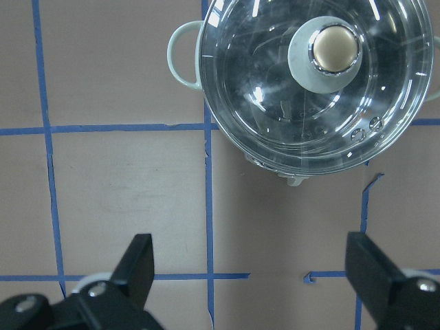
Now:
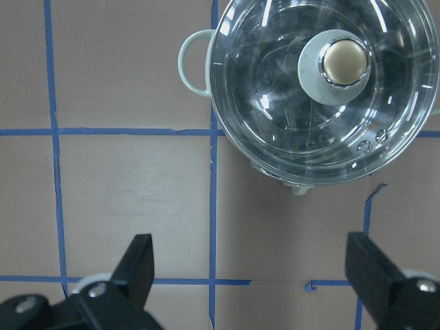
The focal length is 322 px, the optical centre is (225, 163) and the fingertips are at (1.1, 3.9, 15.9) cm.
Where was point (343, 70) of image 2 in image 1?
[333, 57]
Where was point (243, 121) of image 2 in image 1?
[235, 113]
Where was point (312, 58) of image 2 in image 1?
[302, 45]
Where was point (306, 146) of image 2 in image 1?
[301, 137]
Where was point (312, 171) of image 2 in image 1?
[307, 161]
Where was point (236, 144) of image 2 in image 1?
[229, 137]
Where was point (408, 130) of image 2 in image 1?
[402, 117]
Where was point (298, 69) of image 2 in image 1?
[288, 57]
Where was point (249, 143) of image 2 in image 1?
[242, 136]
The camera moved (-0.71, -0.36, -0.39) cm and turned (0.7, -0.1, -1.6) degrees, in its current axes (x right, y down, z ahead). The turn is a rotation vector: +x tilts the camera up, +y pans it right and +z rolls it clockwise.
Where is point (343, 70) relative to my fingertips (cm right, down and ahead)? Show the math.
Same point in image 1: (333, 57)
Lens distortion: small
Without the rotation = (333, 57) rotated by (-0.7, 0.1, 1.6) degrees = (336, 64)
Parallax in x = 336 - 343 = -7 px, too small to triangulate
Depth: about 27.5 cm
Right of the camera = (x - centre x) * depth / focal length = (343 - 225) * 27.5 / 322 = 10.1 cm
Down from the camera = (y - centre y) * depth / focal length = (70 - 163) * 27.5 / 322 = -7.9 cm
Offset = (right, down, depth) - fingertips = (10.1, -7.9, 27.5) - (1.1, 3.9, 15.9) = (9.0, -11.8, 11.6) cm
Between the fingers? no
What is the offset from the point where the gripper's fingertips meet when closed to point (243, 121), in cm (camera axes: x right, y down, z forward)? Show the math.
Same point in image 1: (235, 113)
Lens distortion: small
Without the rotation = (235, 113) rotated by (-0.7, 0.1, 1.6) degrees = (237, 117)
Parallax in x = 237 - 243 = -6 px, too small to triangulate
Depth: about 36.2 cm
Right of the camera = (x - centre x) * depth / focal length = (243 - 225) * 36.2 / 322 = 2.0 cm
Down from the camera = (y - centre y) * depth / focal length = (121 - 163) * 36.2 / 322 = -4.7 cm
Offset = (right, down, depth) - fingertips = (2.0, -4.7, 36.2) - (1.1, 3.9, 15.9) = (0.9, -8.6, 20.3) cm
Between the fingers? no
